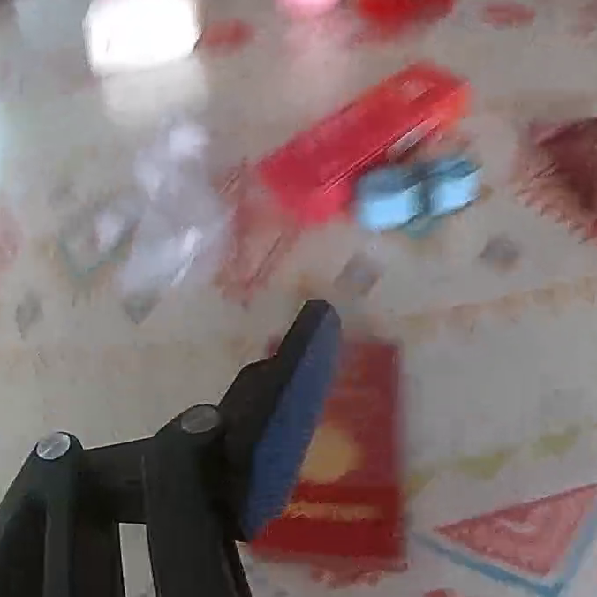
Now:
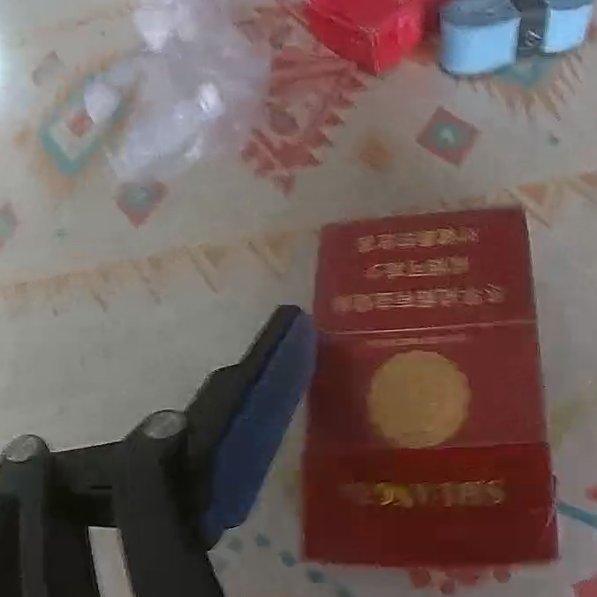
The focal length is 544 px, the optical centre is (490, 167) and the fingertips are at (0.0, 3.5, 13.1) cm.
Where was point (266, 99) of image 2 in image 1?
[231, 241]
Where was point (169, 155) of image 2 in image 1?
[160, 277]
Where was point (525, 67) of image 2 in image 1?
[420, 225]
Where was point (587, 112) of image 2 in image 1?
[466, 258]
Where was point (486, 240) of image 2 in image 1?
[371, 359]
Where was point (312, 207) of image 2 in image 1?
[261, 322]
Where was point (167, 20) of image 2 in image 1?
[159, 174]
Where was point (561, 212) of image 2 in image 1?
[435, 333]
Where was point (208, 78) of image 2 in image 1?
[190, 222]
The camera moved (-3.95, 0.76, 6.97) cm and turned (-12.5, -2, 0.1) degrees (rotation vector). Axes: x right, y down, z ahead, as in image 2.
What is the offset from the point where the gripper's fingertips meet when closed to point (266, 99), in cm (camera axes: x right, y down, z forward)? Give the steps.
Same point in image 1: (231, 241)
Lens distortion: too large to triangulate
Depth: about 19.5 cm
Right of the camera: about -8.6 cm
Down from the camera: about -2.6 cm
Offset = (right, down, depth) - fingertips = (-8.6, -2.6, 19.5) - (0.0, 3.5, 13.1) = (-8.6, -6.1, 6.4) cm
Would the fingertips close on that exact spot? no
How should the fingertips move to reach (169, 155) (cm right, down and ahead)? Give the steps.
Same point in image 1: (160, 277)
Lens distortion: too large to triangulate
Depth: about 17.4 cm
Right of the camera: about -11.8 cm
Down from the camera: about -0.4 cm
Offset = (right, down, depth) - fingertips = (-11.8, -0.4, 17.4) - (0.0, 3.5, 13.1) = (-11.8, -3.9, 4.3) cm
Would the fingertips close on that exact spot? no
